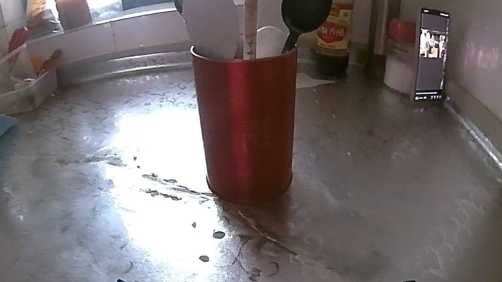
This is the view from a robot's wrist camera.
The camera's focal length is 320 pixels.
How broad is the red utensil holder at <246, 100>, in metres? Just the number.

0.080

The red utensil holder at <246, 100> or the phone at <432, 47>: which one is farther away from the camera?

phone

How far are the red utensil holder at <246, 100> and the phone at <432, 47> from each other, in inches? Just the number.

14.8

